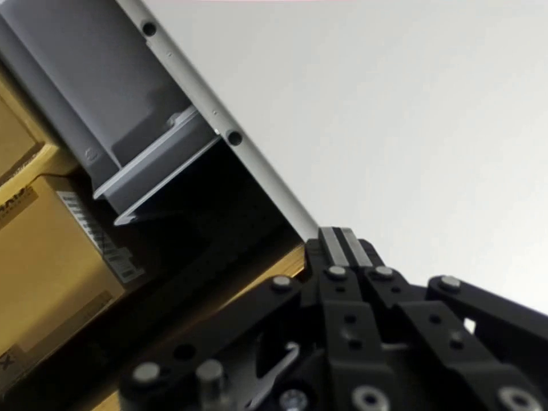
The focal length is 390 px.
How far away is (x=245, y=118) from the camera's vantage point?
41.0cm

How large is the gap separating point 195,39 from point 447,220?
12.57 inches

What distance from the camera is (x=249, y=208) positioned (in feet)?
3.301

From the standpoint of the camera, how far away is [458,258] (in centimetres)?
39.9

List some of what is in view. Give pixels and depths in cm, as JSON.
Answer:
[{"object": "closed cabinet door", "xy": [442, 142], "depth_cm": 40.1}, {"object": "grey bin", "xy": [83, 73], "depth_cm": 46.3}]

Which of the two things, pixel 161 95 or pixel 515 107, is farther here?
pixel 161 95

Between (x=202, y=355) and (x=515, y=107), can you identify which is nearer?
(x=202, y=355)

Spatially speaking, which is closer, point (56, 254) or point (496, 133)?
point (496, 133)

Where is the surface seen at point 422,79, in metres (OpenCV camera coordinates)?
(0.150, -0.128, 0.402)

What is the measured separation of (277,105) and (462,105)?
0.609 ft

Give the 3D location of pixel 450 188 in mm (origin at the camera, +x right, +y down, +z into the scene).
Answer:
(177, -17, 401)

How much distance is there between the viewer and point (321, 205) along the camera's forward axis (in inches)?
15.97

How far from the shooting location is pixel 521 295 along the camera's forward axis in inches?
15.66

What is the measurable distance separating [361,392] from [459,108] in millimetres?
393

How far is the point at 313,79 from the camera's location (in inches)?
15.97

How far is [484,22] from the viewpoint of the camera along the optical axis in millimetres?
405

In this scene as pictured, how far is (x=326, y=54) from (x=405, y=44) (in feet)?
0.262

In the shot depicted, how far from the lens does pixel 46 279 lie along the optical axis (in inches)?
19.57
